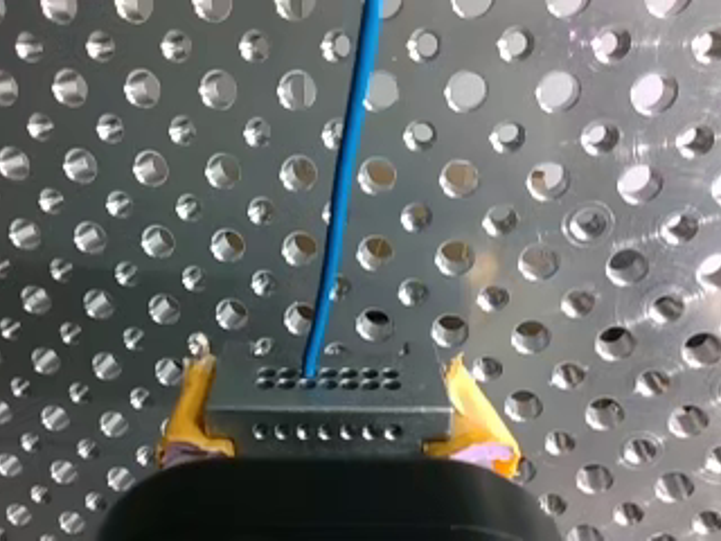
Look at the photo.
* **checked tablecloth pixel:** not in the image
